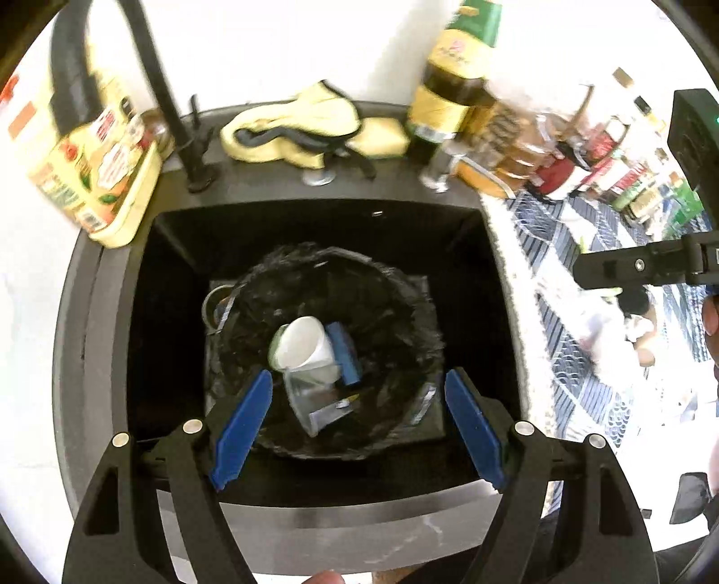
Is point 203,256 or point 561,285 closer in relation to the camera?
point 561,285

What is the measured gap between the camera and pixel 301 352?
13.47 inches

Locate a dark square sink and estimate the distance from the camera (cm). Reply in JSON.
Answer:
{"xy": [148, 315], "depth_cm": 24.6}

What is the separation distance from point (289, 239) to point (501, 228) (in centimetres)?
26.6

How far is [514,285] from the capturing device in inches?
10.92

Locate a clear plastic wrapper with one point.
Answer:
(315, 404)

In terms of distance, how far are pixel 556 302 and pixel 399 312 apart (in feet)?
0.660

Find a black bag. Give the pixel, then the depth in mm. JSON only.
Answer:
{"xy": [396, 324], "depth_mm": 334}

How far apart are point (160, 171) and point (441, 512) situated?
0.513m

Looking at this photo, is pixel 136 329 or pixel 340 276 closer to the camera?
pixel 136 329

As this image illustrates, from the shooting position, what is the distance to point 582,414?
0.787 ft

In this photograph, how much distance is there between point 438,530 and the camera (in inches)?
7.42

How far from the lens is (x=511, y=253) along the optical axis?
0.955 feet

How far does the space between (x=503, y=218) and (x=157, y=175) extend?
450mm

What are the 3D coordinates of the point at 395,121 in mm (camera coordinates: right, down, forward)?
(45, -232, 305)

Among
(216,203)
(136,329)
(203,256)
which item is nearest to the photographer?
(136,329)

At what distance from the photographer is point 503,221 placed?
1.006 feet

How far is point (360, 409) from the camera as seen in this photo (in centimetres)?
33.3

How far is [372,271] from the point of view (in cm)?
32.5

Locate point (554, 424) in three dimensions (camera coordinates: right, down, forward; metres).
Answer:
(0.215, 0.138, 0.231)
